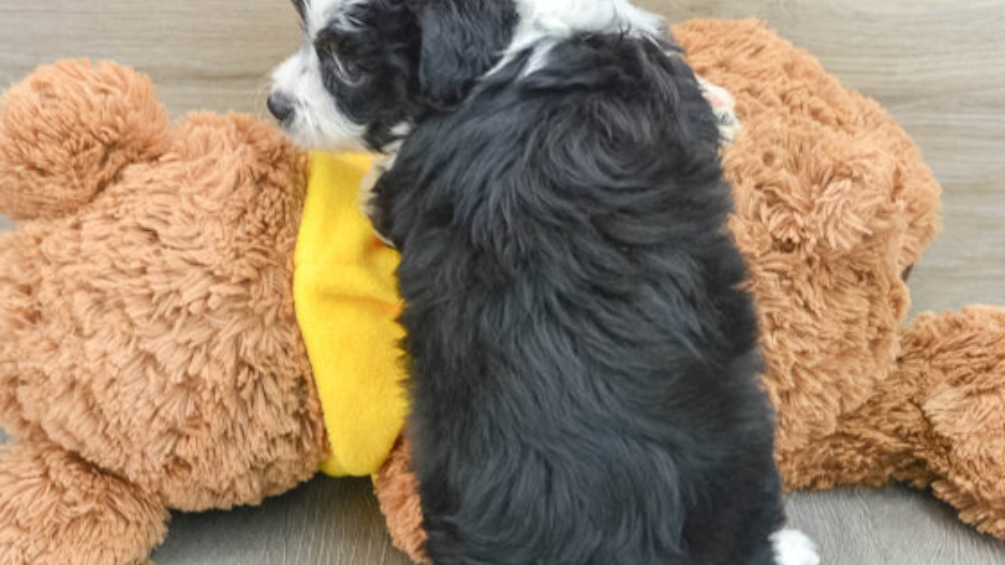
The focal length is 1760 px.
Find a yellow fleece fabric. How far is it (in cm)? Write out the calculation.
Location: (349, 318)
Opposite edges: (327, 153), (367, 472)
Size in the image = √((367 - 327)² + (472 - 153)²) = 321 px
Physical size ≈ 12.5 cm
Distance = focal length · physical size / size in the image = 1760 · 12.5 / 321 = 68.5 cm
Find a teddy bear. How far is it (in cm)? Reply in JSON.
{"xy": [244, 406], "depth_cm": 68.2}
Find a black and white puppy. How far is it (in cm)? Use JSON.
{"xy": [555, 291], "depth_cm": 60.5}
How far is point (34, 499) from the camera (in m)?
0.684
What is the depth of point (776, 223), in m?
0.699
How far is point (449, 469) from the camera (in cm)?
61.9
